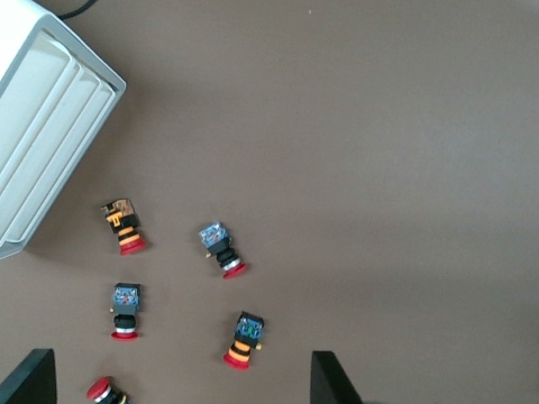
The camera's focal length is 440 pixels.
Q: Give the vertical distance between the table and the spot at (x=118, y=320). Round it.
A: Around 2 cm.
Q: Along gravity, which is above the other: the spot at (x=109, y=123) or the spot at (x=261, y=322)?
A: The spot at (x=261, y=322).
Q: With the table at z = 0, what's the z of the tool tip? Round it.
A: Around 47 cm.
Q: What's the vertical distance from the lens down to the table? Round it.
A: Around 62 cm.
